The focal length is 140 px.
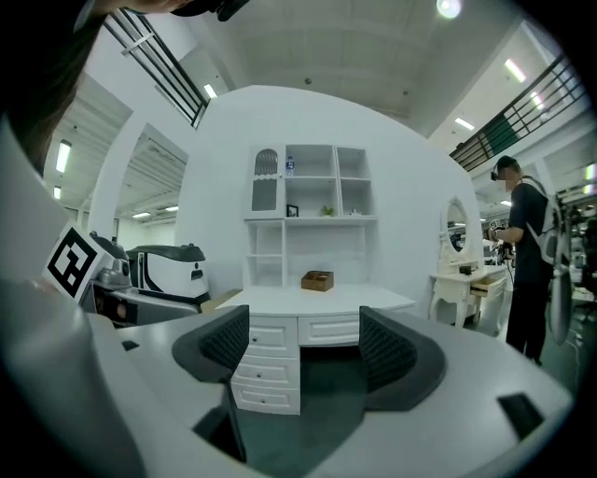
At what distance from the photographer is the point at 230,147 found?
4.569 ft

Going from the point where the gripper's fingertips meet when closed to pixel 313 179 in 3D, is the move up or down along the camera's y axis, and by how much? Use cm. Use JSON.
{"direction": "up", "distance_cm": 50.2}

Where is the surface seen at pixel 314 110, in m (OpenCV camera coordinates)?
(0.182, -1.554, 1.358)

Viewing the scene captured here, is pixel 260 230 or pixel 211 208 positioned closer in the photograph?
pixel 260 230

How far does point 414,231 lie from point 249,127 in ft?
7.138

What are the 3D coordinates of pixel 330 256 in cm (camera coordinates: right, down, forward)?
(26.7, 15.4, 119.4)

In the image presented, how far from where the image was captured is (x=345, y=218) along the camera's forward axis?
0.974 meters

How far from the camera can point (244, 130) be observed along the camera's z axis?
140.1cm

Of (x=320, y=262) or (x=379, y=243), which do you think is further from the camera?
(x=320, y=262)

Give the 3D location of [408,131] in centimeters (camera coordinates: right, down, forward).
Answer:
(139.2, -138.1, 127.4)

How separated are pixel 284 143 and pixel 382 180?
988 mm

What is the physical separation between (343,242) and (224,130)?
2.005 metres

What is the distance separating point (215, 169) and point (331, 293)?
5.632 ft

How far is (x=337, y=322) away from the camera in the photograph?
1.835 ft

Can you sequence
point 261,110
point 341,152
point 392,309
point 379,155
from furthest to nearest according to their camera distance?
point 261,110
point 379,155
point 341,152
point 392,309

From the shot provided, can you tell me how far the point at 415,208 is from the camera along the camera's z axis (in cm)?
116.9

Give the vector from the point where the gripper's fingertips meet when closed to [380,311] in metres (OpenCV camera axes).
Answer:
(0.057, -0.007, -0.031)

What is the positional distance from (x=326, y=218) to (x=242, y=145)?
132.0 cm

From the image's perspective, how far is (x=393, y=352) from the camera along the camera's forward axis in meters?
0.047

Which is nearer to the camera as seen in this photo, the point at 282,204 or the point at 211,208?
the point at 282,204

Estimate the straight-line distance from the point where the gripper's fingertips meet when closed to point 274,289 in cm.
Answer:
93.6

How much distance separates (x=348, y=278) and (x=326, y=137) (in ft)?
4.693

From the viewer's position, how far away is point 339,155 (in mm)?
1124

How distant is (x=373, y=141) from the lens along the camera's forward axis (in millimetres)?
1264

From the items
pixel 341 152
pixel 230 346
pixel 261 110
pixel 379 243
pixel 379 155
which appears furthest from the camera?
pixel 261 110

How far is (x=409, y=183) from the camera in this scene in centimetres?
119.5

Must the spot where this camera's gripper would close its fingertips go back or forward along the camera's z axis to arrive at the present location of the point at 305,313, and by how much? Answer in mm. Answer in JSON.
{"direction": "forward", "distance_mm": 464}
